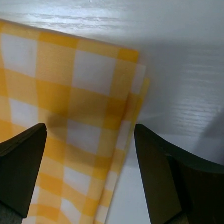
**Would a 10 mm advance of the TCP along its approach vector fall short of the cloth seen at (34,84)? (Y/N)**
Y

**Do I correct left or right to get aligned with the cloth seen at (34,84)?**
left

